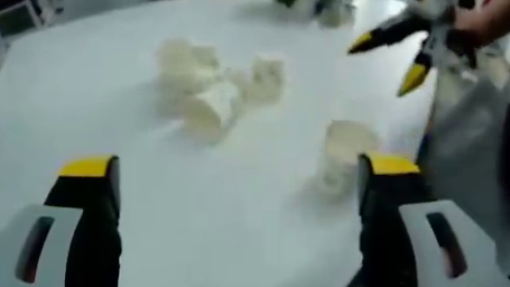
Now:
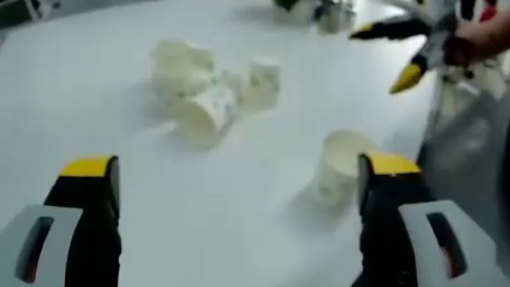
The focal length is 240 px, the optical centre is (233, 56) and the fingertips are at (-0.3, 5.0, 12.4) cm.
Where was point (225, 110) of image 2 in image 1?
[230, 106]
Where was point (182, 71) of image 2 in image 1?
[186, 69]
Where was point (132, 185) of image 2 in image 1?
[135, 184]
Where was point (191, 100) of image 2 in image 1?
[196, 97]
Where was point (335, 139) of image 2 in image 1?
[338, 129]
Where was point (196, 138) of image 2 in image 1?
[202, 134]
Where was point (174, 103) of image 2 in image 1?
[179, 101]
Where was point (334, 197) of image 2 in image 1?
[338, 187]
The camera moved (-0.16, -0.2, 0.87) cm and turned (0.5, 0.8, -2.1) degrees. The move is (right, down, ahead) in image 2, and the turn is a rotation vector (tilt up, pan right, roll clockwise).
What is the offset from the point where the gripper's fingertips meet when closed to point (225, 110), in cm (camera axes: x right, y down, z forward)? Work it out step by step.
In image 1: (230, 106)
Lens distortion: small
With the camera's turn undone = (230, 106) rotated by (-0.5, -0.8, 2.1) degrees = (225, 108)
Shift in y = 108 - 110 = -2 px, too small to triangulate
Depth by eye ≈ 33.5 cm
Right of the camera ≈ -1.2 cm
Down from the camera ≈ 7.7 cm
Offset = (right, down, depth) - fingertips = (-1.2, 7.7, 33.5) - (-0.3, 5.0, 12.4) = (-0.9, 2.7, 21.1) cm
Would the fingertips close on that exact spot? no
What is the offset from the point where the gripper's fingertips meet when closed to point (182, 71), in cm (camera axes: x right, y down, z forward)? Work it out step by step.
In image 1: (186, 69)
Lens distortion: small
With the camera's turn undone = (186, 69) rotated by (-0.5, -0.8, 2.1) degrees = (182, 69)
Shift in y = 69 - 71 = -2 px, too small to triangulate
Depth by eye ≈ 37.1 cm
Right of the camera ≈ -8.1 cm
Down from the camera ≈ 2.3 cm
Offset = (right, down, depth) - fingertips = (-8.1, 2.3, 37.1) - (-0.3, 5.0, 12.4) = (-7.8, -2.7, 24.7) cm
Would the fingertips close on that exact spot? no
